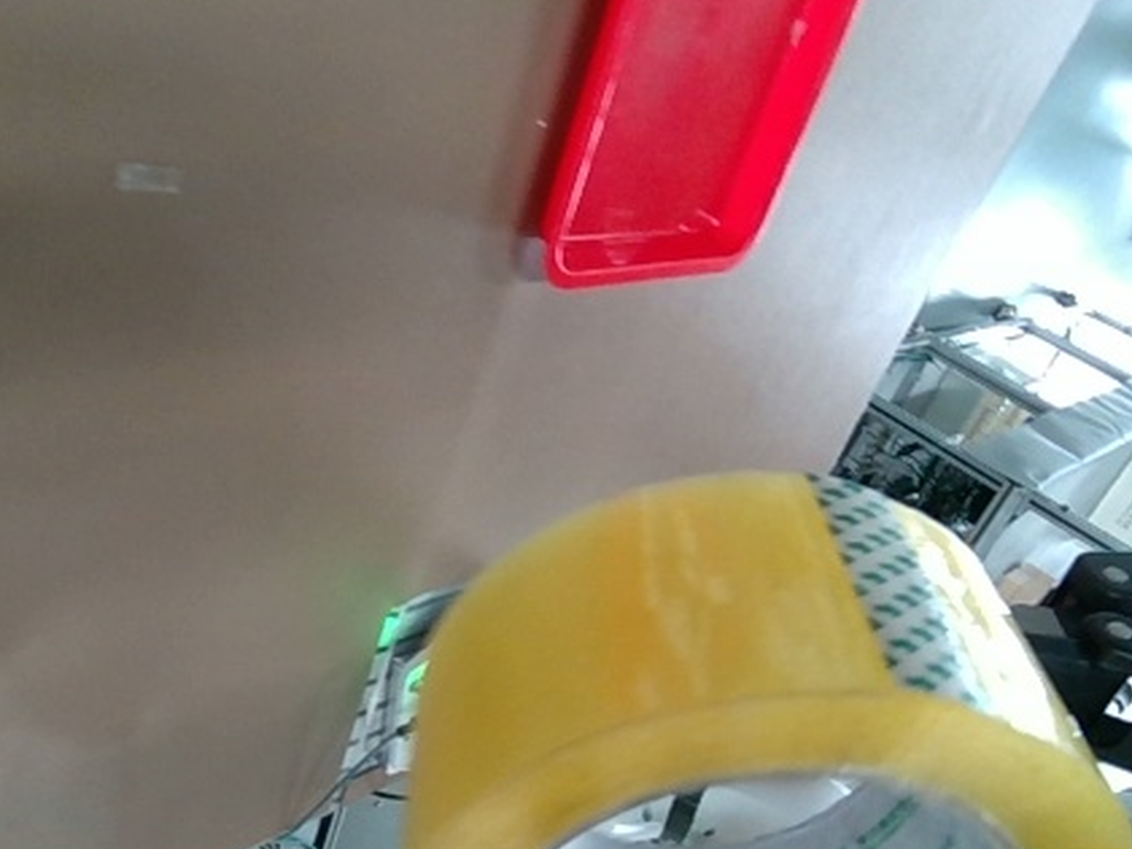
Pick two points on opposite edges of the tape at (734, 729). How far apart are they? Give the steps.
Actual span: about 13.7 cm
Edges: (411, 791), (1104, 782)
Span in pixels = sqrt((1104 - 411)^2 + (791 - 782)^2) = 693 px
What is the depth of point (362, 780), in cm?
105.5
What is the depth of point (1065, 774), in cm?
19.7
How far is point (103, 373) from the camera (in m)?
0.560
